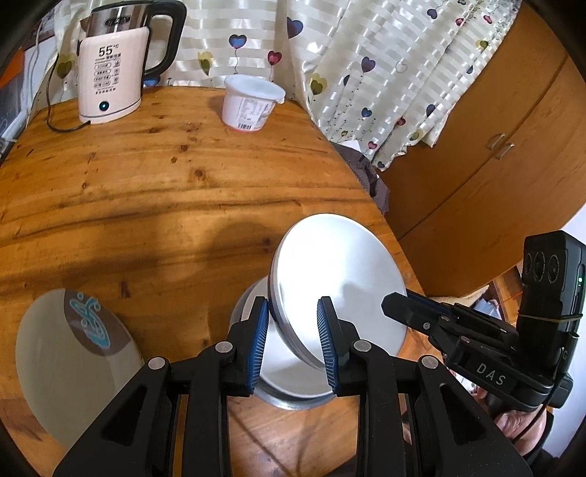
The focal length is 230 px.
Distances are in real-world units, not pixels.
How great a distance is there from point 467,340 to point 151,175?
0.36 m

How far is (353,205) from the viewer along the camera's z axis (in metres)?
0.39

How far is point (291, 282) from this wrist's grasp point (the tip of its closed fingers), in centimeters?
1.5

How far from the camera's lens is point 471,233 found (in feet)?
2.33

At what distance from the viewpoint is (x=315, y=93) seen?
2.001 feet

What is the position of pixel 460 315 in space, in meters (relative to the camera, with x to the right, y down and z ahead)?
(0.142, 0.058, 0.143)

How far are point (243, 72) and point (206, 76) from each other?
0.11 m

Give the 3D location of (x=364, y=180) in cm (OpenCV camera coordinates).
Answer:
(26.8, -24.0, 76.9)

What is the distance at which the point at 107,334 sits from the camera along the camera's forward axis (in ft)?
0.41

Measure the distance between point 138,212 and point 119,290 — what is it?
96mm

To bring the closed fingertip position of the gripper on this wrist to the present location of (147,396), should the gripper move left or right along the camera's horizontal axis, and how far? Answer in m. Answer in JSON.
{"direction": "left", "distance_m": 0.045}

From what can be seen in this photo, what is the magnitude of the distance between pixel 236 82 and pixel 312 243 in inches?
13.73

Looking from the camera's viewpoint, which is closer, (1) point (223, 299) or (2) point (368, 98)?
(1) point (223, 299)

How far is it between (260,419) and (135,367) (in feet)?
0.40

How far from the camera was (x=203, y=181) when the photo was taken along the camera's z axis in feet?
0.93

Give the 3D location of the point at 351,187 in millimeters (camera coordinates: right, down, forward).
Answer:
(119, -116, 425)

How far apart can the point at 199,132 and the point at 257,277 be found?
27.9cm

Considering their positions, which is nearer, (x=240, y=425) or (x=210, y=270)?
(x=240, y=425)

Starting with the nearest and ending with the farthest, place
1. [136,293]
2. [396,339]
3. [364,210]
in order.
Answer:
[396,339] → [136,293] → [364,210]

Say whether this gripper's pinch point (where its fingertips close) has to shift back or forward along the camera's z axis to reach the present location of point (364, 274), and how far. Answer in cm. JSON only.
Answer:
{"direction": "forward", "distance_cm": 4.2}

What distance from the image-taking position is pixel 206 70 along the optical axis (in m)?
0.42

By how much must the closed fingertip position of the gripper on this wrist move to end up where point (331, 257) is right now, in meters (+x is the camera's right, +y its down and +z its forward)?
(0.030, -0.027, 0.036)

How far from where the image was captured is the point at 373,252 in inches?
6.75

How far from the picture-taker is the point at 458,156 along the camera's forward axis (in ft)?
2.28

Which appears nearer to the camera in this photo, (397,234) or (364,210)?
(364,210)

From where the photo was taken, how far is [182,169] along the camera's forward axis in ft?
0.91

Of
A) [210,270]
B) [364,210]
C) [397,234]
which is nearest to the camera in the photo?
[210,270]
